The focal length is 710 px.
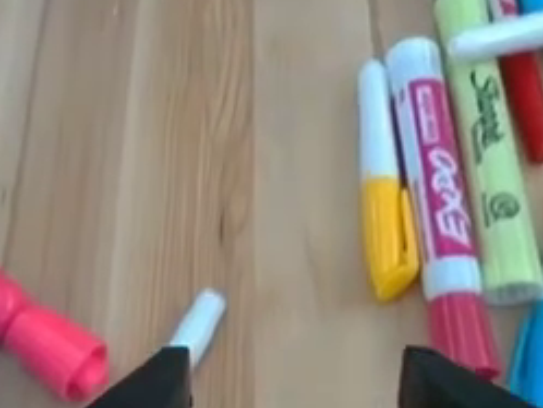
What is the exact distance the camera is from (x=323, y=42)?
265 millimetres

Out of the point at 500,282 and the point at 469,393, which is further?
the point at 500,282

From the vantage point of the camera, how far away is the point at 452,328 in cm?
19.6

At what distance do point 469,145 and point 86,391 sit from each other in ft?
0.454

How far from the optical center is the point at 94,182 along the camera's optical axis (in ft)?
0.749

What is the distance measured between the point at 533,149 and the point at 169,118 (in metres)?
0.123

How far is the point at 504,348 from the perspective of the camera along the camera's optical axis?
0.688ft

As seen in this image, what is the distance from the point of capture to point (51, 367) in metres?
0.183

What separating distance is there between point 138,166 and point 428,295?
0.331ft

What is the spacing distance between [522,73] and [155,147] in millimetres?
129

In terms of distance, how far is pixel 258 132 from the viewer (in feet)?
0.797

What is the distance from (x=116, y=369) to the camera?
7.77 inches

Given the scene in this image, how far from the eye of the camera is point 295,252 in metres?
0.221

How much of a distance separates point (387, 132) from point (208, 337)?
89mm

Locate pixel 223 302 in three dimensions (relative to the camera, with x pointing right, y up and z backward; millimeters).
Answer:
(-14, -29, -206)

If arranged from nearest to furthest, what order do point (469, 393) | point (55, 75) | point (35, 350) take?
point (469, 393), point (35, 350), point (55, 75)

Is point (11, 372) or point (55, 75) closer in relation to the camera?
point (11, 372)

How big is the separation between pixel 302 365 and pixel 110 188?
84mm

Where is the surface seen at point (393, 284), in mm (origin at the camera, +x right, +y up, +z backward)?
(36, -24, -210)

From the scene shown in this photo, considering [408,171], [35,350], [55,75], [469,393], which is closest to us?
[469,393]

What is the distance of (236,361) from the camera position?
0.661ft

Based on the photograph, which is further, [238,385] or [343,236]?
[343,236]

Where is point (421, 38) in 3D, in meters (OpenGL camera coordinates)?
(0.050, 0.055, -0.245)
